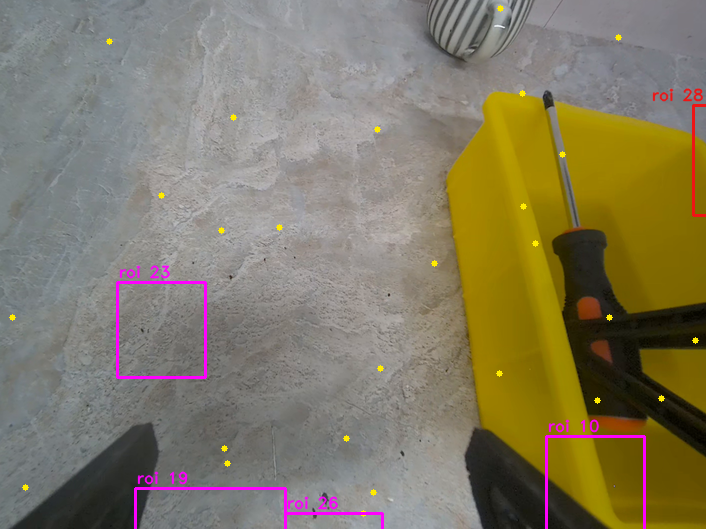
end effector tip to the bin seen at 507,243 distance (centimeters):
15
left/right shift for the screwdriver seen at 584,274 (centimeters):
16 to the right
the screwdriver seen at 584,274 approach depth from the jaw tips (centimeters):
10
